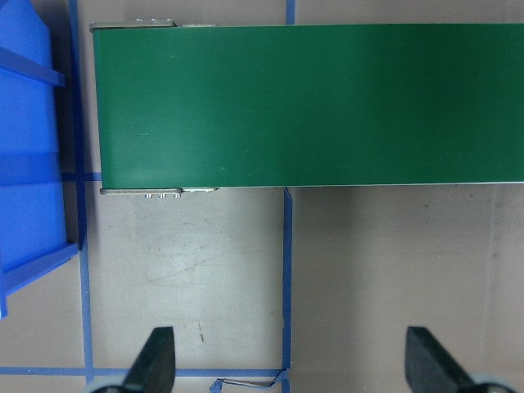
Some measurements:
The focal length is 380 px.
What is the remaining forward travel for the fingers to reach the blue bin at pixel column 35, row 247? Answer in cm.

21.5 cm.

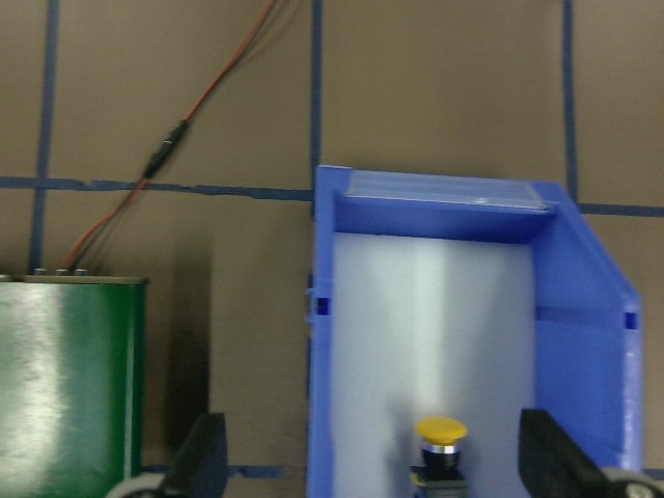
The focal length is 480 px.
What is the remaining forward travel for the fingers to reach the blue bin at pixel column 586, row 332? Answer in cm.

18.3 cm.

